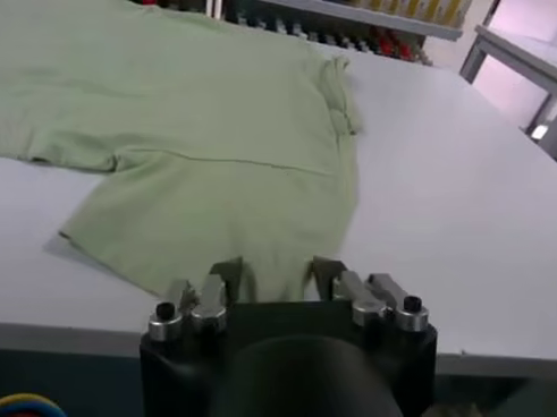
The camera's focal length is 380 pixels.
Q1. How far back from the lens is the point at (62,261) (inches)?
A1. 12.3

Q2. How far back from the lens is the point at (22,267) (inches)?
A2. 11.8

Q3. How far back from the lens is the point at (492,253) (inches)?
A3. 16.3

